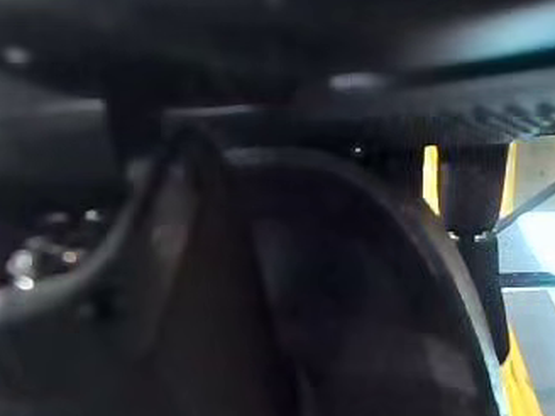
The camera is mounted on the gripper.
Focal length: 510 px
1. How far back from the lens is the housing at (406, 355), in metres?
0.088 m.
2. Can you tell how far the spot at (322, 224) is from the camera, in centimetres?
8.5 cm.
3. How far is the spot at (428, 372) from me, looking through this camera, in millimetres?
87 mm.
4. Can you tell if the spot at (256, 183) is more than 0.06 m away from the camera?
Yep.
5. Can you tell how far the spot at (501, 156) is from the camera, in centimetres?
9.4 cm.
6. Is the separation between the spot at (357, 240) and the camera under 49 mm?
Nope.
